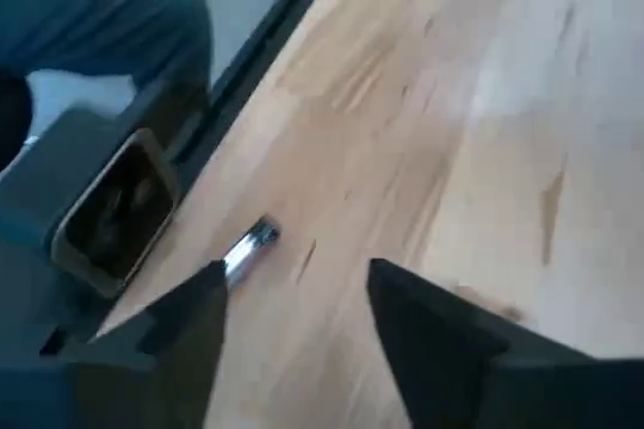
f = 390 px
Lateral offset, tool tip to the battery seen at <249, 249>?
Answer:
The TCP must translate sideways to align with the battery seen at <249, 249>, by 1.7 centimetres to the left.
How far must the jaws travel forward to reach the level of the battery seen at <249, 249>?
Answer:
Depth-wise, along the approach, the battery seen at <249, 249> lies in front of the fingers by 3.4 centimetres.
